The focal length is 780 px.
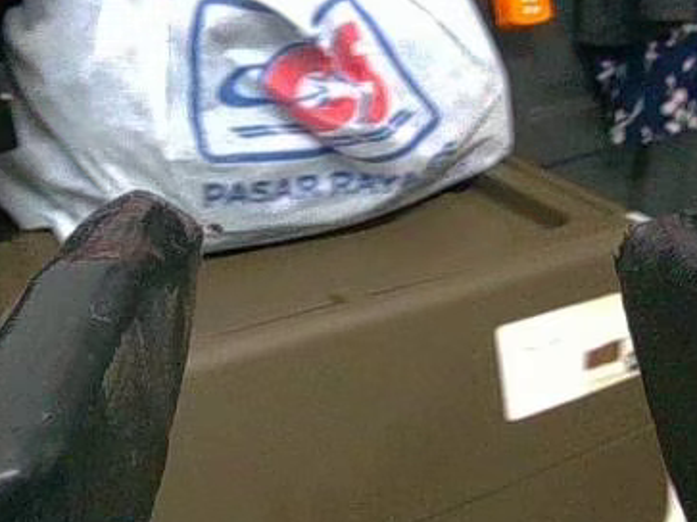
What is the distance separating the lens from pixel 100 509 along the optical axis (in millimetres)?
68

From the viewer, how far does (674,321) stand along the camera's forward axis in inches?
3.46

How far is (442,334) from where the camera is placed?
1.241 feet

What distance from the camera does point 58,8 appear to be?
0.44m

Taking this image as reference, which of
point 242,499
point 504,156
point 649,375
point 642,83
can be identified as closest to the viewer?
point 649,375

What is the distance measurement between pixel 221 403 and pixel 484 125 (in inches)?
10.13

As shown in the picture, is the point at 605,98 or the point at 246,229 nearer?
the point at 246,229

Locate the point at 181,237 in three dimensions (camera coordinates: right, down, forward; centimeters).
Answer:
(-1.9, -0.3, 9.1)

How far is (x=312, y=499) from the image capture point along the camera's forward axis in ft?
1.18

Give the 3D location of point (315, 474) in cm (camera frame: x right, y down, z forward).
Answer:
(-1.5, 9.5, 35.8)

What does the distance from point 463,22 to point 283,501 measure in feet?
1.02

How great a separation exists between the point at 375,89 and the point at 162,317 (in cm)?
36.7

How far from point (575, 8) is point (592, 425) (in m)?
0.66

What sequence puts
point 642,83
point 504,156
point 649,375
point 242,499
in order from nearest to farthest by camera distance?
point 649,375
point 242,499
point 504,156
point 642,83

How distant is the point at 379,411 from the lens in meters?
0.37

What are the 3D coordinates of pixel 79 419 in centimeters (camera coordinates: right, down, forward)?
(-2.1, 1.2, 6.1)

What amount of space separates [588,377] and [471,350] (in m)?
0.07

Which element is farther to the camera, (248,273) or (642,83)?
(642,83)

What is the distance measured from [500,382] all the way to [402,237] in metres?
0.11

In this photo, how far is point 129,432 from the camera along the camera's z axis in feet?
0.24

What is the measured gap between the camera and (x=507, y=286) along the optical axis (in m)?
0.39

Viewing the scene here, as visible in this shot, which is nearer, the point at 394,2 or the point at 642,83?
the point at 394,2

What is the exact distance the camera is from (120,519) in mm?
73
